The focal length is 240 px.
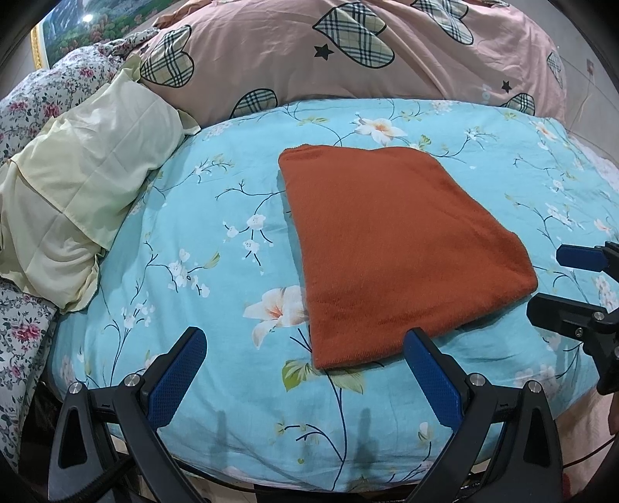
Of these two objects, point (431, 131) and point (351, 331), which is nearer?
point (351, 331)

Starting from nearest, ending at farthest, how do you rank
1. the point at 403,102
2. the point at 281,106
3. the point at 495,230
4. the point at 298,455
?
the point at 298,455 → the point at 495,230 → the point at 403,102 → the point at 281,106

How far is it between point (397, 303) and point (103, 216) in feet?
1.565

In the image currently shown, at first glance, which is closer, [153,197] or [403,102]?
[153,197]

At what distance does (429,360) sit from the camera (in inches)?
3.21

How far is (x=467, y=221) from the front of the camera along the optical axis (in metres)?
0.218

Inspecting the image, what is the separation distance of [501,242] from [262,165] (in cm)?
38.7

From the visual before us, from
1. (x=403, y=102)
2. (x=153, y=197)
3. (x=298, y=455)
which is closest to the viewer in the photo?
(x=298, y=455)

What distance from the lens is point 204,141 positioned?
0.502 meters

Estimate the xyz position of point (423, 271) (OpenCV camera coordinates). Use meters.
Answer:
(0.105, 0.010, 0.195)

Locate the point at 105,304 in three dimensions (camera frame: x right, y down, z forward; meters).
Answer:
(-0.301, 0.066, 0.263)

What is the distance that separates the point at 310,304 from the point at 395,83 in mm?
595

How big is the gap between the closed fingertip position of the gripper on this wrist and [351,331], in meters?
0.067

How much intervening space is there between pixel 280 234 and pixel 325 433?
0.226 metres

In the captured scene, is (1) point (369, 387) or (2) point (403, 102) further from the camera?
(2) point (403, 102)

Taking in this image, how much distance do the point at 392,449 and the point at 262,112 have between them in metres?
0.681

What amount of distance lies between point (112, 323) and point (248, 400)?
230 mm

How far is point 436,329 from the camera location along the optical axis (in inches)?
6.59

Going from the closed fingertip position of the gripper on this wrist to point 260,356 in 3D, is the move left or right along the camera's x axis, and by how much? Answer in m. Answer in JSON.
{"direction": "left", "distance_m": 0.039}

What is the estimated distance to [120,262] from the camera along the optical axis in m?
0.312

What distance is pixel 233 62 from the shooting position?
416 millimetres

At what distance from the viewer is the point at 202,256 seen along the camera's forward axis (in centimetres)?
28.9

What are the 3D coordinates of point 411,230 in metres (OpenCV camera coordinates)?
(0.107, -0.031, 0.223)

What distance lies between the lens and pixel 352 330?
18.2cm

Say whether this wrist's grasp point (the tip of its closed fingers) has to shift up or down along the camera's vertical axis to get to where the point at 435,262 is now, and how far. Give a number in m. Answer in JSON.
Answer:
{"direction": "up", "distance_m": 0.033}

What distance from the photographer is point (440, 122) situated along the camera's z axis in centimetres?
41.4

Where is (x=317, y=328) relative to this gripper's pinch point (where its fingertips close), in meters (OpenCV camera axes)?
(0.010, 0.021, 0.060)
